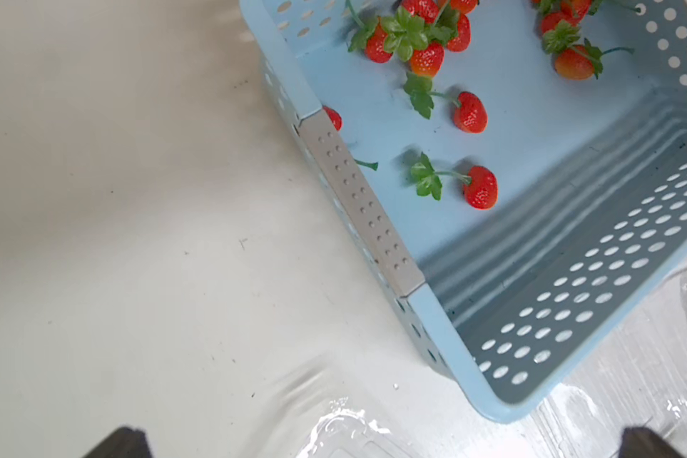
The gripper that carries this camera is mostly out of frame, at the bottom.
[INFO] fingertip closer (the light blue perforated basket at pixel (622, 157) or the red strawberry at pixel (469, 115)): the red strawberry
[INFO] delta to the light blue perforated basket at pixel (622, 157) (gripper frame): right by 171 mm, then down by 54 mm, then forward by 251 mm
